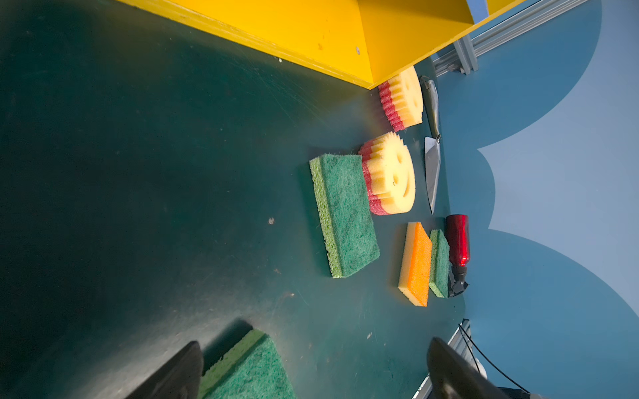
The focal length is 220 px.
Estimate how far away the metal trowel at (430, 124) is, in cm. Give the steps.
True span ≈ 26.5 cm
Opposite edges: (428, 77), (435, 199)
Apparent span = √((435 − 428)² + (199 − 77)²) = 122 px
Distance from the camera = focal length × true span / apparent span = 220 × 26.5 / 122 = 47.8 cm
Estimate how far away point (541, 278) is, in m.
0.567
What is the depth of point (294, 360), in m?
0.190
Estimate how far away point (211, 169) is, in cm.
15.4
